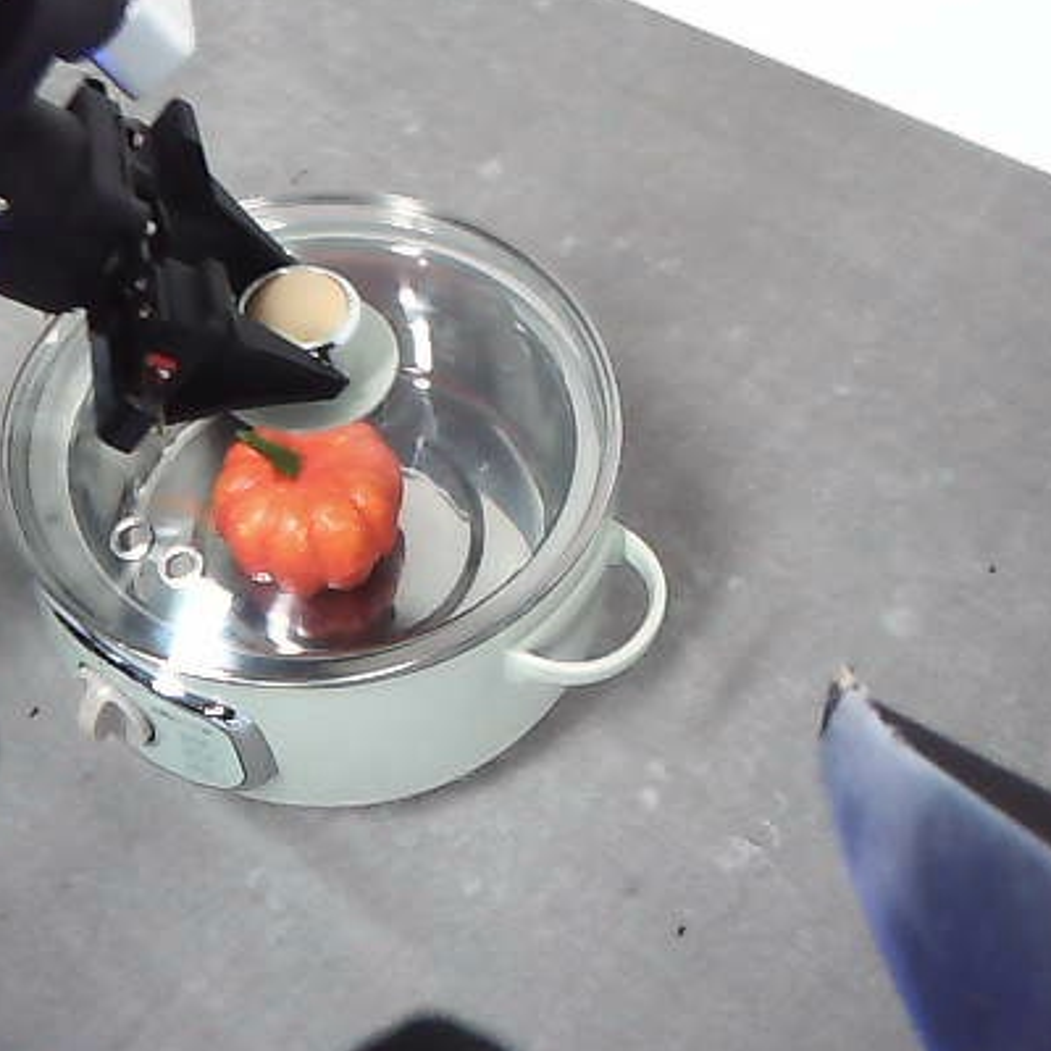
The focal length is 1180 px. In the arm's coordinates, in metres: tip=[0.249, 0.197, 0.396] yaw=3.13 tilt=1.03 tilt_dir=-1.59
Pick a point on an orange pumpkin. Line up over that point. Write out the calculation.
Orange pumpkin: pixel (308, 508)
Spot straight below the gripper: below the image
Gap right in the image: about -0.036 m
Gap up in the image: about 0.227 m
Image right, in the arm's axes = (cos(yaw), sin(yaw)) = (cos(3.13), sin(3.13)) = (-1.000, 0.012)
Image up, in the arm's axes = (-sin(yaw), cos(yaw)) = (-0.012, -1.000)
Move = gap right * image right + gap up * image up = -0.036 * (-1.000, 0.012) + 0.227 * (-0.012, -1.000) = (0.033, -0.227) m
New position = tip + move = (0.249, 0.197) + (0.033, -0.227) = (0.282, -0.030) m
Distance to move = sqrt(0.033^2 + (-0.227)^2) = 0.229 m
Lined up before the move (within 0.02 m)? 0.229 >= 0.02, so no
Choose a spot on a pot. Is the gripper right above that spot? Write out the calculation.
Pot: pixel (369, 729)
Spot straight below the gripper: below the image
Gap right in the image: about -0.009 m
Gap up in the image: about 0.133 m
Image right, in the arm's axes = (cos(yaw), sin(yaw)) = (cos(3.13), sin(3.13)) = (-1.000, 0.012)
Image up, in the arm's axes = (-sin(yaw), cos(yaw)) = (-0.012, -1.000)
Move = gap right * image right + gap up * image up = -0.009 * (-1.000, 0.012) + 0.133 * (-0.012, -1.000) = (0.007, -0.133) m
New position = tip + move = (0.249, 0.197) + (0.007, -0.133) = (0.256, 0.064) m
Distance to move = sqrt(0.007^2 + (-0.133)^2) = 0.133 m
Lined up (within 0.02 m)? 0.133 >= 0.02, so no
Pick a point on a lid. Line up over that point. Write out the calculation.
Lid: pixel (497, 384)
Spot straight below the gripper: below the image
Gap right in the image: about 0.044 m
Gap up in the image: about 0.305 m
Image right, in the arm's axes = (cos(yaw), sin(yaw)) = (cos(3.13), sin(3.13)) = (-1.000, 0.012)
Image up, in the arm's axes = (-sin(yaw), cos(yaw)) = (-0.012, -1.000)
Move = gap right * image right + gap up * image up = 0.044 * (-1.000, 0.012) + 0.305 * (-0.012, -1.000) = (-0.048, -0.304) m
New position = tip + move = (0.249, 0.197) + (-0.048, -0.304) = (0.201, -0.107) m
Distance to move = sqrt((-0.048)^2 + (-0.304)^2) = 0.308 m
Lined up before the move (within 0.02 m)? 0.308 >= 0.02, so no
